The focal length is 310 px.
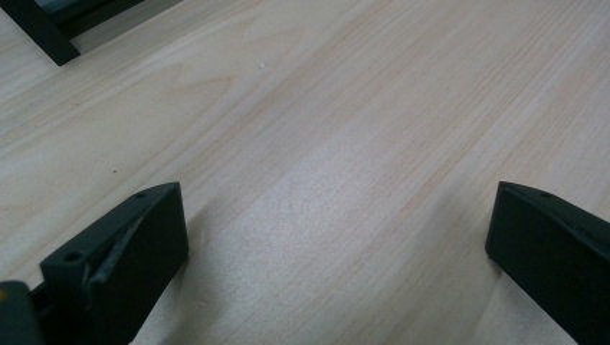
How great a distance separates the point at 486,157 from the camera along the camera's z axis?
140mm

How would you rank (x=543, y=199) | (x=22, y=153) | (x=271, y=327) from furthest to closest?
(x=22, y=153)
(x=271, y=327)
(x=543, y=199)

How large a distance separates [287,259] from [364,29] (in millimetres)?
137

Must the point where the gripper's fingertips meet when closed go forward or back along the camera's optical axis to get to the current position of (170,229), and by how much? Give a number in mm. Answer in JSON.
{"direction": "back", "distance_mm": 28}

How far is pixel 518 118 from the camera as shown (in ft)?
0.494

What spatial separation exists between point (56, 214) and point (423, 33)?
0.684 feet

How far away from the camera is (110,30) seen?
0.195 m

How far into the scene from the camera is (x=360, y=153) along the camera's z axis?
144 millimetres

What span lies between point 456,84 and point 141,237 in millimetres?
160

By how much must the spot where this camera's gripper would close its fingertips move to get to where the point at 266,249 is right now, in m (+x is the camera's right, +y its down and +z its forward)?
(-0.025, 0.023, 0.012)

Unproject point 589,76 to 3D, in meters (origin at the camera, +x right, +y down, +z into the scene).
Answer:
(0.148, -0.050, 0.161)

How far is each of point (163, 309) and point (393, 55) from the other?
160mm

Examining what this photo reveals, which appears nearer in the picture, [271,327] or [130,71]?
[271,327]

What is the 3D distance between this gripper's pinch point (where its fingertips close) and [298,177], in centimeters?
2.9

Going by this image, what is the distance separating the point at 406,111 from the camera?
6.09 inches

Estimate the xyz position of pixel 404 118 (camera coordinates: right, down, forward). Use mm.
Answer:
(49, -27, 153)

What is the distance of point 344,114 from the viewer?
0.153 metres

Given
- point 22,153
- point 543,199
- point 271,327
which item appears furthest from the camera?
point 22,153

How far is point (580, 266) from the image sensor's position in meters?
0.065

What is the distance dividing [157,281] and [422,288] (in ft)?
0.296

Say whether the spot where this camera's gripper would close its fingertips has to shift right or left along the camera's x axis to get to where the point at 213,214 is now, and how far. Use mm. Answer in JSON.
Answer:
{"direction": "left", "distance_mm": 48}

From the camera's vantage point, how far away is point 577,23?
0.180m

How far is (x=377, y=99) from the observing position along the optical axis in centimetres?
15.8

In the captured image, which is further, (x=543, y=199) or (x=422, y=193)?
(x=422, y=193)

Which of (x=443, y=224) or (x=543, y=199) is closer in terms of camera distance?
(x=543, y=199)

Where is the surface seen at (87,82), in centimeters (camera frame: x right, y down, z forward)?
(-12.2, -5.1, 17.4)

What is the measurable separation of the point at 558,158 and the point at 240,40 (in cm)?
17.4
